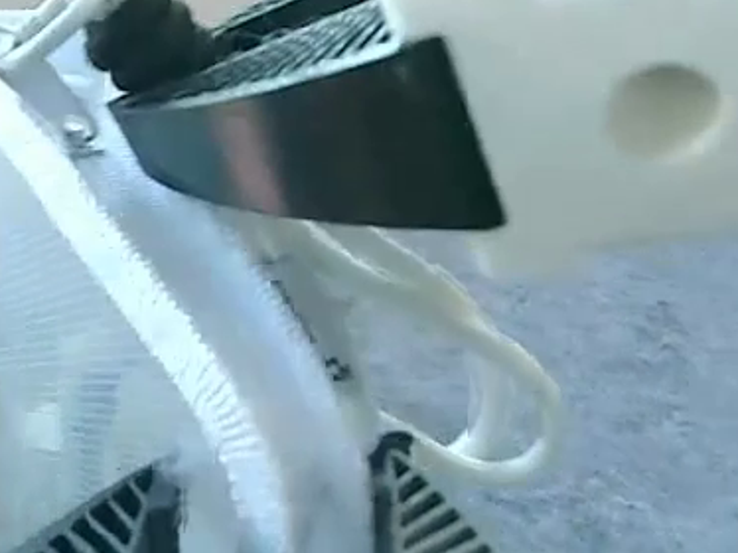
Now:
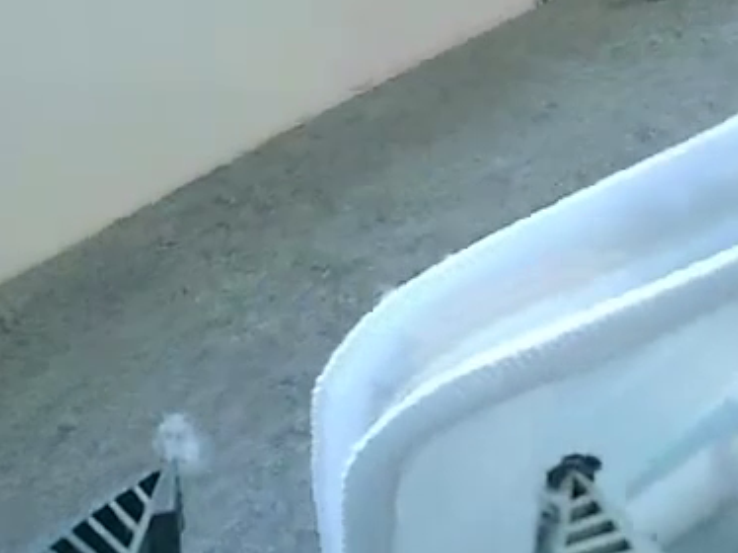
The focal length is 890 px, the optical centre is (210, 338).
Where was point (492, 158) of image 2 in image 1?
hidden
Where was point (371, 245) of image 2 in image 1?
hidden
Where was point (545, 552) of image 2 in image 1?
on the gripper
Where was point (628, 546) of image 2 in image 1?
on the gripper
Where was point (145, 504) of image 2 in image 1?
on the gripper
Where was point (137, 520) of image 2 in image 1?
on the gripper
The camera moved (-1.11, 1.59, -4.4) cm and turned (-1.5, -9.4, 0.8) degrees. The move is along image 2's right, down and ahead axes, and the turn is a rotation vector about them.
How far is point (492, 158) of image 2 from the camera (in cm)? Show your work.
In image 1: hidden, so can't triangulate
Depth ≈ 56.0 cm
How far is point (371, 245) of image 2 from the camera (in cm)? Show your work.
In image 1: hidden, so can't triangulate
Depth ≈ 51.3 cm
